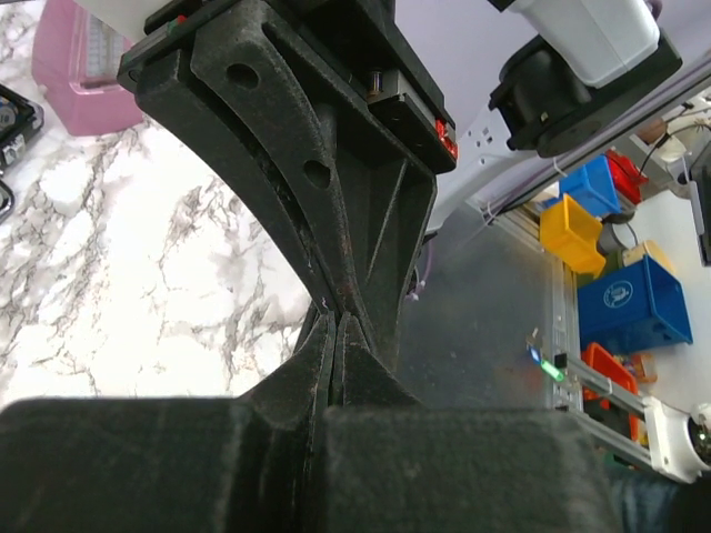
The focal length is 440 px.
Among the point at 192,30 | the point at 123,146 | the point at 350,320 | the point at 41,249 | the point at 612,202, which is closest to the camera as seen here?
the point at 192,30

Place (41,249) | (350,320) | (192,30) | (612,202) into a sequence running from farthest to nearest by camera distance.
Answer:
(612,202) → (41,249) → (350,320) → (192,30)

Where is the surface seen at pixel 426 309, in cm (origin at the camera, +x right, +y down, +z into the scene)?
(11.5, 6.4, 74.2)

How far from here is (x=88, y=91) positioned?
0.49 m

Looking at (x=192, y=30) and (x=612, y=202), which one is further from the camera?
(x=612, y=202)

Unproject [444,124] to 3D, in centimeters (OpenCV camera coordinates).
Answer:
(3.3, -5.5, 16.3)

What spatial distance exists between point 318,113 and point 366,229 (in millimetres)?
46

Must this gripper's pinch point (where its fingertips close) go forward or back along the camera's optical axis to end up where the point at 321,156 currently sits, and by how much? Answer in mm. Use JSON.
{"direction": "back", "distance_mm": 27}

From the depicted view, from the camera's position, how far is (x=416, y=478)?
30mm

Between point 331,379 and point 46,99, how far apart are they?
623 mm

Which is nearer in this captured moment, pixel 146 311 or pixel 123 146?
pixel 146 311

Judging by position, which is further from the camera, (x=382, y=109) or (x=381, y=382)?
(x=382, y=109)

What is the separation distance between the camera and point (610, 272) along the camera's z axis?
8.214ft

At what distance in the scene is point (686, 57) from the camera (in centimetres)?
63.7

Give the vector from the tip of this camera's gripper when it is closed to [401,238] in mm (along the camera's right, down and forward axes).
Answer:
(24, -32, 24)

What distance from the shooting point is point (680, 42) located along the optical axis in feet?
2.05

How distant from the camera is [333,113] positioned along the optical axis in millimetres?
129

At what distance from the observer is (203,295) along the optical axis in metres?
0.54

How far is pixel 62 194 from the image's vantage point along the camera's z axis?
496 millimetres

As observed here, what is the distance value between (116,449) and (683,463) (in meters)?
1.14

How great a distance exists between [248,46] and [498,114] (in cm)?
37.4

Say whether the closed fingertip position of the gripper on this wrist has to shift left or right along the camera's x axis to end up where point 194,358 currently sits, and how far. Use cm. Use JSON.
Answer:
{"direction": "left", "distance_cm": 18.5}

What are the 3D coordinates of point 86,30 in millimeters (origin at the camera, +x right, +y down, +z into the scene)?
(-280, -248, 443)

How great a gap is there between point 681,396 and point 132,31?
2710 millimetres

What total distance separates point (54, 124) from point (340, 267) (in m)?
0.55

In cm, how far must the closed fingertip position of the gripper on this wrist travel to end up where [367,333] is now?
1.0

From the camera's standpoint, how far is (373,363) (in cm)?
10.0
